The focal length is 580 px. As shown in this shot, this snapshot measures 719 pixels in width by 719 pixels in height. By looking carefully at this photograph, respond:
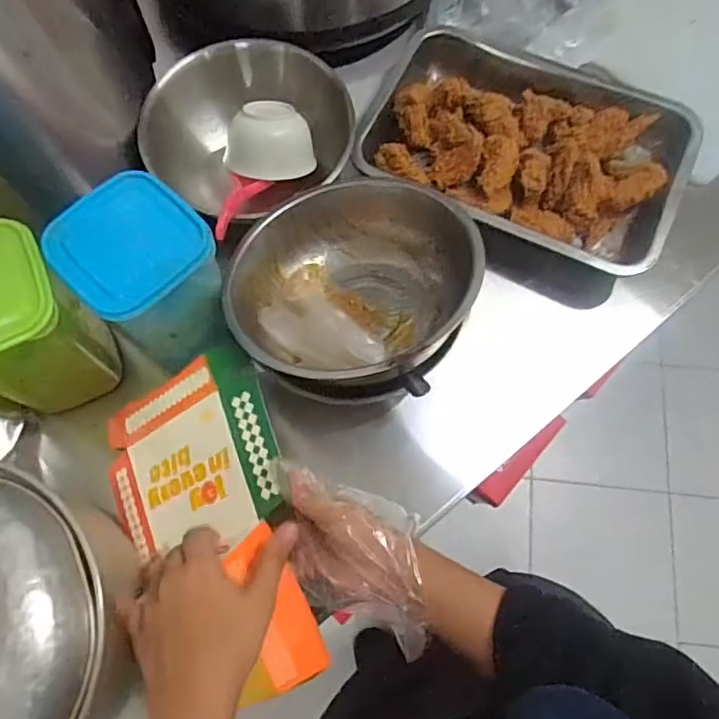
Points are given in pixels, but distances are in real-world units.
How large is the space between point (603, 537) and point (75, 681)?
112.1cm

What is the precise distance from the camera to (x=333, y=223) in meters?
0.52

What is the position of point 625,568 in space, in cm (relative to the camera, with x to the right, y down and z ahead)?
(55.0, 43.1, 118.8)

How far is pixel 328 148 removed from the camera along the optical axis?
568 mm

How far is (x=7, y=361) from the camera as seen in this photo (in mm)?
456

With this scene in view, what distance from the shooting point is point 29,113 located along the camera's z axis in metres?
0.48

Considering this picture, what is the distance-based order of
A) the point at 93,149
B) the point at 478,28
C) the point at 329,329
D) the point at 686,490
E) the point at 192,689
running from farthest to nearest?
the point at 686,490
the point at 478,28
the point at 93,149
the point at 329,329
the point at 192,689

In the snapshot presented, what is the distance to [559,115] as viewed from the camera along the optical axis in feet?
1.92

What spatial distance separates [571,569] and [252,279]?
1.06 meters

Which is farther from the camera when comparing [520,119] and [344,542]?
[520,119]

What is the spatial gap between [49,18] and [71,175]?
0.411 feet

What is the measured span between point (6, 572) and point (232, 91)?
43.5 cm

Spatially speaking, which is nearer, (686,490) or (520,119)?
(520,119)

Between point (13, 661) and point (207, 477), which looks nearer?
point (13, 661)

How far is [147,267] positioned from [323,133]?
0.807ft

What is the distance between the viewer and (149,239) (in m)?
0.42

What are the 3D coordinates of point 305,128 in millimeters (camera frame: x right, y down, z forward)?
(-52, -222, 562)

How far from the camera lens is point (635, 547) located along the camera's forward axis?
120.3cm

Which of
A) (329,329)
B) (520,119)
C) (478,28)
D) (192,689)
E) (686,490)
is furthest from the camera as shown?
(686,490)

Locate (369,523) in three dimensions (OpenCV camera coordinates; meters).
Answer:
(0.007, 0.114, 0.402)

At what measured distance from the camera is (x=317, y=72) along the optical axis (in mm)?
536

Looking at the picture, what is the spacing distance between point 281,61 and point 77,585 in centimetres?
45.7

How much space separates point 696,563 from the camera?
1.12 metres
